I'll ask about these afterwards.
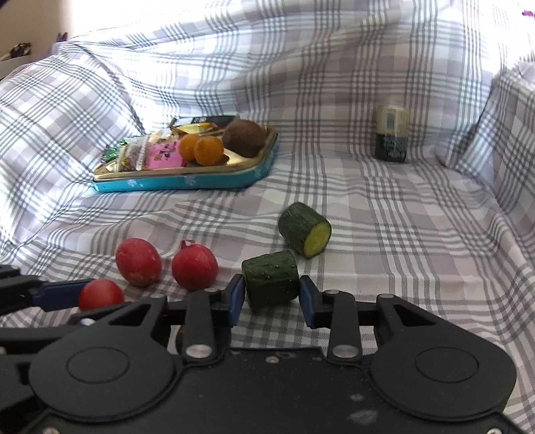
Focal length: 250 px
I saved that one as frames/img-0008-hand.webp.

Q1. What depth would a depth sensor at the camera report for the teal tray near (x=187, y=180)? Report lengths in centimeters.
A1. 29.6

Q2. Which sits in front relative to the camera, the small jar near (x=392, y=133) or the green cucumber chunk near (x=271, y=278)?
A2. green cucumber chunk

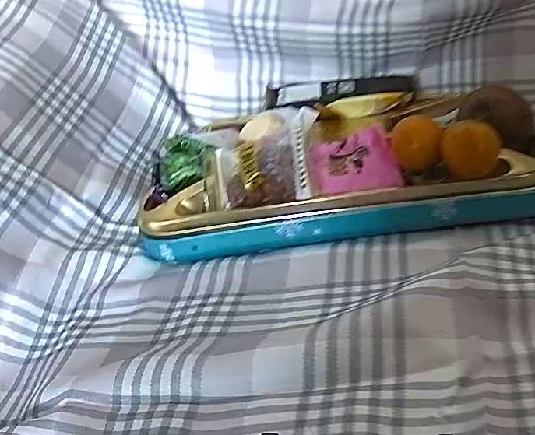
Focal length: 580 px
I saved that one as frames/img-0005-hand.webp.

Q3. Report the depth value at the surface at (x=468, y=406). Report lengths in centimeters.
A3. 22.6

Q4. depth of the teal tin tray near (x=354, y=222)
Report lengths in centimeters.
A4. 35.9

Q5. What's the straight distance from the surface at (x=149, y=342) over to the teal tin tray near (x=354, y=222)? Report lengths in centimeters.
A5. 14.4

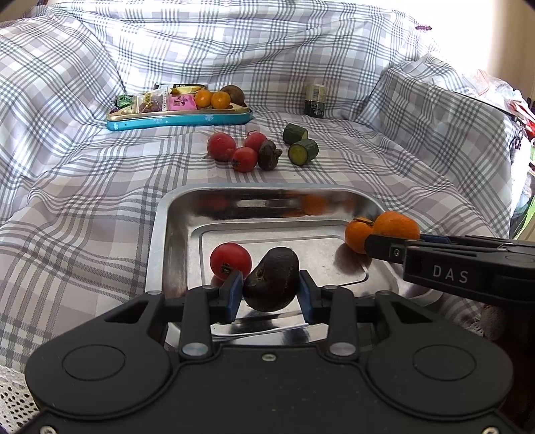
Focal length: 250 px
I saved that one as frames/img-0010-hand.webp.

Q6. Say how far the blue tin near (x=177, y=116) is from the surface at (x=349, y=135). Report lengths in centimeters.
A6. 37.1

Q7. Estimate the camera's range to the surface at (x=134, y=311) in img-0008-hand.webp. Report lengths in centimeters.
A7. 7.3

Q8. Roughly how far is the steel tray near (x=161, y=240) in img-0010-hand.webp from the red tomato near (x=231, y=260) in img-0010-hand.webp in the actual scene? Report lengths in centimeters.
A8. 5.8

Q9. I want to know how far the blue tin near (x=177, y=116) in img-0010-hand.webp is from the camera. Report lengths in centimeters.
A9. 41.1

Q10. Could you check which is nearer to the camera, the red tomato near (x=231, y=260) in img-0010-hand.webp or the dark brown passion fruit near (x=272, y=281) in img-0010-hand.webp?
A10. dark brown passion fruit

